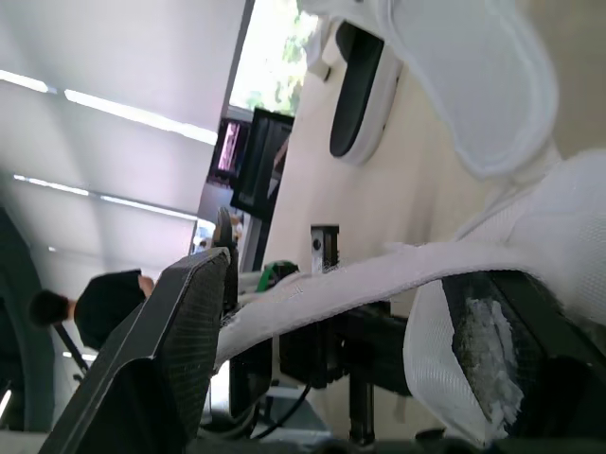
Prompt: Along the viewing direction, how far away is the surface at (301, 356)?
Response: 7.7 inches

Prompt: Is the surface at (571, 219) less than 1.6 inches away from where the picture was taken?
Response: no

Prompt: Does the camera see the surface at (365, 67) at a greater distance than the surface at (158, 351)?
Response: yes

Prompt: Could you estimate how far the surface at (590, 254) is from the camera?
Response: 2.9 inches

Prompt: please estimate depth for the surface at (329, 427)
Response: 12.6 inches

Prompt: what is distance of the surface at (333, 288) to the camera
Response: 3.4 inches

